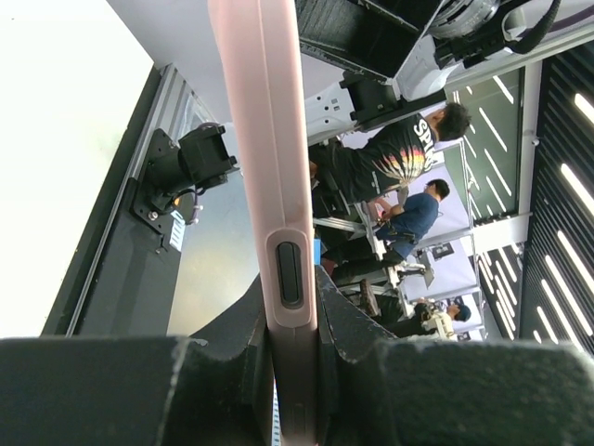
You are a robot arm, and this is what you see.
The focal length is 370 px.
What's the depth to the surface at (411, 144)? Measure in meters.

2.028

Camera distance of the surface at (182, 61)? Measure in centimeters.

76.5

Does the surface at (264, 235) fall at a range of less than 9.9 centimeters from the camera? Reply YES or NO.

YES

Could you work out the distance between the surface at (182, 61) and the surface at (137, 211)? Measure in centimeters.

40.3

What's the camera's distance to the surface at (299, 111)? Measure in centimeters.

6.5

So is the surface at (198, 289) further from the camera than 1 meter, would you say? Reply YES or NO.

NO

